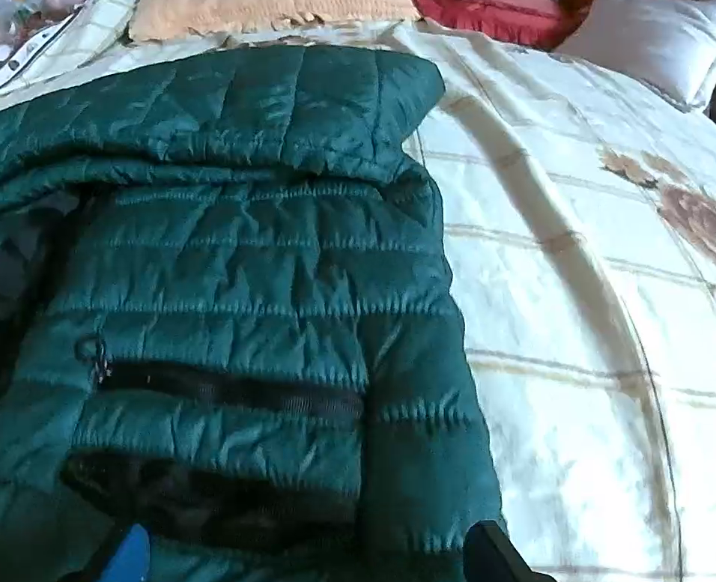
Could you estimate how far the point at x=65, y=144 is from the camera?
Answer:
0.245 m
what depth is the point at x=132, y=82 at
Answer:
0.301 m
At what distance from the camera does the point at x=595, y=505 appear?
Answer:
0.153 m
How far apart are the point at x=132, y=82 and the point at x=237, y=393 in real space, point to point?
Answer:
0.278 m
